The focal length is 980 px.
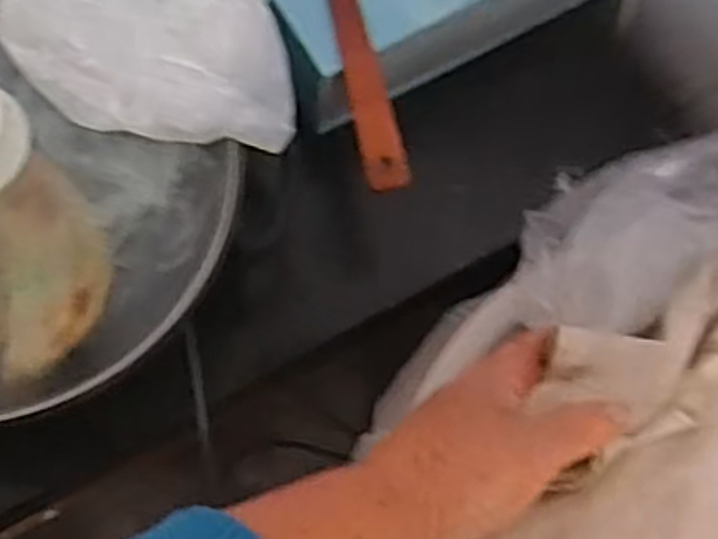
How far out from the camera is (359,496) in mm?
377

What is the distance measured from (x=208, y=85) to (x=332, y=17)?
0.185m

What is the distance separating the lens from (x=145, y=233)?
1.986 ft

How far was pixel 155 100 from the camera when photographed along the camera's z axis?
51.6 centimetres

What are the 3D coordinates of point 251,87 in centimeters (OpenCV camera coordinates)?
(-6.3, -10.4, 56.8)

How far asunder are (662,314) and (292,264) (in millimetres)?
403

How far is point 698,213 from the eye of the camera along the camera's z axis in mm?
547

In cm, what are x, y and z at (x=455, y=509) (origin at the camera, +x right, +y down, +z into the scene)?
(3.7, 9.6, 39.3)

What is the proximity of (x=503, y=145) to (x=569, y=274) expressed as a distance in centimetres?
32.3

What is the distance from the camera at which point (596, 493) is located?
1.574 ft

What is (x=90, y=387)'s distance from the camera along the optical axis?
1.745 feet

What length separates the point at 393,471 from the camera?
392 millimetres

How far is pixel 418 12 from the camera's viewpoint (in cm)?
68.3

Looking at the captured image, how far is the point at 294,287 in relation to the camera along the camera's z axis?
842 mm

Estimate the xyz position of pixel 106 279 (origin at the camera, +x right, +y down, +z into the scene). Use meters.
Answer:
(-0.155, 0.006, 0.590)
